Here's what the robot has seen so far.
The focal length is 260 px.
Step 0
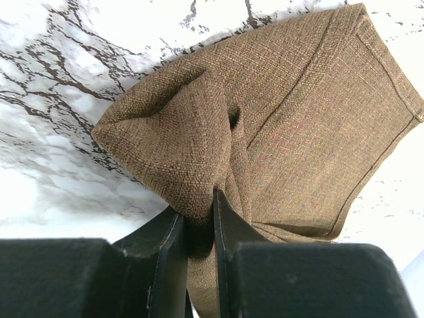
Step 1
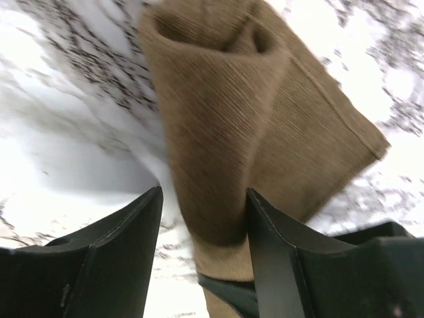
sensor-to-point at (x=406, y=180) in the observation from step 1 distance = 259 mm
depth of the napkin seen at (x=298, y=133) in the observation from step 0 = 176 mm
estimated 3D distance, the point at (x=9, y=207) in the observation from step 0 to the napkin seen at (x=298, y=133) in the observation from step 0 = 166 mm
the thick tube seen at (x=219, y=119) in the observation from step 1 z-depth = 103 mm
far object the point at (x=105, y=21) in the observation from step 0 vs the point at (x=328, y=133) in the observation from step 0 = the point at (x=328, y=133) in the observation from step 0
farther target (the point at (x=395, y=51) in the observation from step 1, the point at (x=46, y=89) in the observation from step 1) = the point at (x=395, y=51) in the observation from step 1
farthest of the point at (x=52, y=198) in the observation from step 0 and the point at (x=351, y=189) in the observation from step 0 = the point at (x=351, y=189) in the observation from step 0
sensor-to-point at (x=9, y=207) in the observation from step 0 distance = 116 mm
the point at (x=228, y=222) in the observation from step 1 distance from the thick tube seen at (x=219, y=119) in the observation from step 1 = 61 mm
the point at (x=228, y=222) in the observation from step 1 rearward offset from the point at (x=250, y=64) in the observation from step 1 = 39 mm
